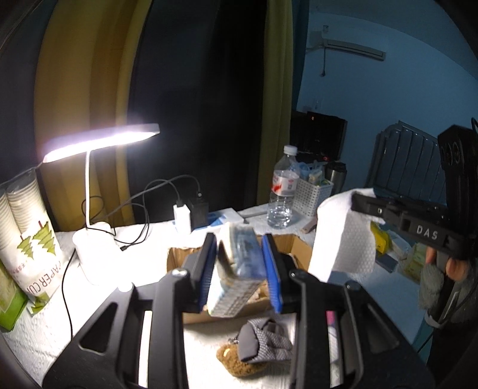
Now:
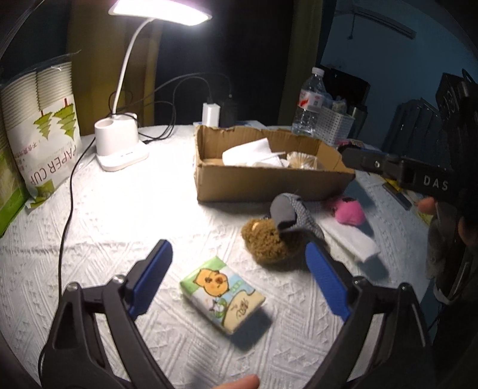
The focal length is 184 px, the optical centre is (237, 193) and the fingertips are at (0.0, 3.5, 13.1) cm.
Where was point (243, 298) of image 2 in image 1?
out of view
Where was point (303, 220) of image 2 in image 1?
[263, 353]
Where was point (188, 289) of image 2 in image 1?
out of view
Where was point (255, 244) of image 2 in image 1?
[228, 365]
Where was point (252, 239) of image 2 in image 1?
[225, 362]
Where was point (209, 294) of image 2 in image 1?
out of view
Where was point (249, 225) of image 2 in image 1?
[221, 351]
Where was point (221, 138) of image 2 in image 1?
[192, 255]
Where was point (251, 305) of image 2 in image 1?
out of view
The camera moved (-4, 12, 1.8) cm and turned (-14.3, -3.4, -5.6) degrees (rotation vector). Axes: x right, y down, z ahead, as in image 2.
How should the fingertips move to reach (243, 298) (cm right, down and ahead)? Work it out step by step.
Match in image 1: out of view, so can't triangulate
Depth ≈ 13.5 cm
Right of the camera ≈ 0.5 cm
Down from the camera ≈ 8.8 cm
From the fingertips = (right, down, depth) - fingertips = (0.5, 8.8, 13.5) - (0.0, 3.5, 13.1) = (0.5, 5.3, 0.4) cm
Between the fingers? no
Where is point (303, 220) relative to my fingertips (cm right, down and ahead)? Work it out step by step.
Match in image 1: (263, 353)
Lens distortion: too large to triangulate
Depth ≈ 17.3 cm
Right of the camera ≈ 6.6 cm
Down from the camera ≈ 2.7 cm
From the fingertips = (right, down, depth) - fingertips = (6.6, 2.7, 17.3) - (0.0, 3.5, 13.1) = (6.6, -0.8, 4.2) cm
Between the fingers? no
